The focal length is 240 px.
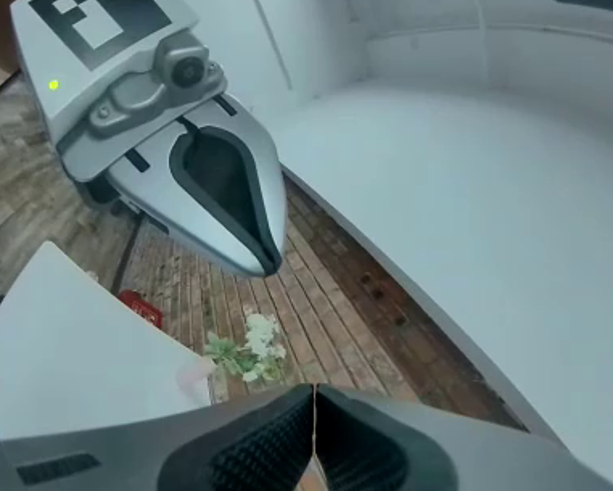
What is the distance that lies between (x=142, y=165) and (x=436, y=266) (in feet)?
1.931

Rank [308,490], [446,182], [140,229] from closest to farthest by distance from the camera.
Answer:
1. [308,490]
2. [446,182]
3. [140,229]

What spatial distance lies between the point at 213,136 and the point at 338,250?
0.757 metres

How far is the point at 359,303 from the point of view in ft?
2.250

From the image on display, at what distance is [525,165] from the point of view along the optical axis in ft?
2.138

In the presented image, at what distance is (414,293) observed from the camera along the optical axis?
57.0cm

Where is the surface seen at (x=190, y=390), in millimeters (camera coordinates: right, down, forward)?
(-324, 395, 568)

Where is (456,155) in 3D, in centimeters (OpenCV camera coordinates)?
(56.9, -35.4, 81.7)

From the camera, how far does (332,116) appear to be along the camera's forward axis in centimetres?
162.8

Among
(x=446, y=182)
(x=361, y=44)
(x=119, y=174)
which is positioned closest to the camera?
(x=119, y=174)

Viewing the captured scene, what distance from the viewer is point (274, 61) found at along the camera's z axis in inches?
78.46

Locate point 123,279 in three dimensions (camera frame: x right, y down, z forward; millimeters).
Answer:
(-1166, 197, 1325)

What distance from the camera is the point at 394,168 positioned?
88.5cm

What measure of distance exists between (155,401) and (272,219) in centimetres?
56.7

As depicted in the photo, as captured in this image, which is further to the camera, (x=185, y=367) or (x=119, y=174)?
(x=185, y=367)

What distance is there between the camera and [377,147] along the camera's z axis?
3.474ft

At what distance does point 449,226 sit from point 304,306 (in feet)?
1.605

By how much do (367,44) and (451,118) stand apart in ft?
5.671

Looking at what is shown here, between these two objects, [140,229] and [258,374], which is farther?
[140,229]

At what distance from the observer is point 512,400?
0.319m

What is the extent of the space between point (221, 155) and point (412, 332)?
1.994 ft

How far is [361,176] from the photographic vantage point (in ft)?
3.031

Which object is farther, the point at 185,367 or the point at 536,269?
the point at 185,367
